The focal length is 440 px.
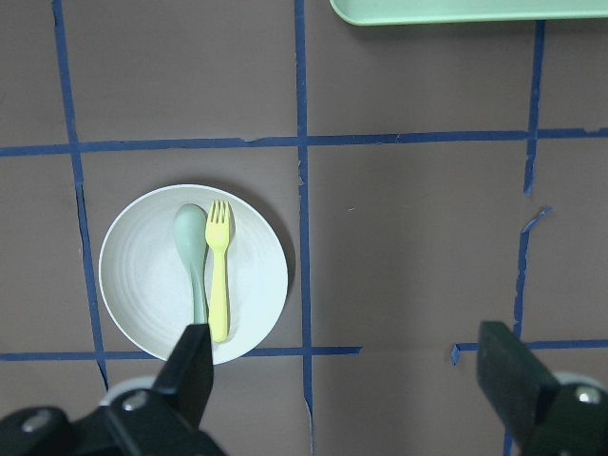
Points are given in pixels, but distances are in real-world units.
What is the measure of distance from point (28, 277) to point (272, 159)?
0.997ft

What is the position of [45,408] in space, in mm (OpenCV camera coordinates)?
(-60, 41, 99)

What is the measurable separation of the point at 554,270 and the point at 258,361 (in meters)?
0.347

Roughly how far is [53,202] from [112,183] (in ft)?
0.224

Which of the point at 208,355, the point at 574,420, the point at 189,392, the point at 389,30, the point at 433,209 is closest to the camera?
the point at 574,420

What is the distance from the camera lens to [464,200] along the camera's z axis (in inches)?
18.69

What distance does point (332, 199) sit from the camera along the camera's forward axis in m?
0.475

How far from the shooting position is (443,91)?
1.485ft

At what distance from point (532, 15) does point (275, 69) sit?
0.837 ft

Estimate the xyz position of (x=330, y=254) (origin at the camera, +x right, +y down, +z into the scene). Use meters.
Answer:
(0.020, 0.030, 0.487)

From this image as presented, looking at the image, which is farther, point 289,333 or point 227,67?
point 289,333

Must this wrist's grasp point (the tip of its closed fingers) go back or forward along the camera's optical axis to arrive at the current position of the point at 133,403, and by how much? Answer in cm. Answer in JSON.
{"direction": "back", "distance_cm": 6.1}

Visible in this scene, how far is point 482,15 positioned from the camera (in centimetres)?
43.2

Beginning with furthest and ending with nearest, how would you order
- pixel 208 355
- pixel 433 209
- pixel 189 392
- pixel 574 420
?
pixel 433 209 > pixel 208 355 > pixel 189 392 > pixel 574 420

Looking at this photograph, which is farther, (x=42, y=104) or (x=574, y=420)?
(x=42, y=104)

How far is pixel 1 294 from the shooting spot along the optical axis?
496 mm

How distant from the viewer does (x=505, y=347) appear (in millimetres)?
124

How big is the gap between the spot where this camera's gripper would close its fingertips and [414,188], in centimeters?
33.7

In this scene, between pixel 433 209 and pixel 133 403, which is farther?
pixel 433 209

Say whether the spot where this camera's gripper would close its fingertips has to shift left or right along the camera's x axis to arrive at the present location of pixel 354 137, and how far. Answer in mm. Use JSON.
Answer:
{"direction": "right", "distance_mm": 33}

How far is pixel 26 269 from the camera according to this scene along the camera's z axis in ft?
1.611

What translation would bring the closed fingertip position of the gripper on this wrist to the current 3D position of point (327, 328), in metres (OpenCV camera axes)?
(0.006, 0.077, 0.345)

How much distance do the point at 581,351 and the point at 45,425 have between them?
22.18 inches

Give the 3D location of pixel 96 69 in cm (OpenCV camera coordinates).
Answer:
(-21.8, -15.9, 44.9)

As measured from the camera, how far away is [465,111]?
1.498ft

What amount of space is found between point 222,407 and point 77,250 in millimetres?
244

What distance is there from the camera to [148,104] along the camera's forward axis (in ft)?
1.495
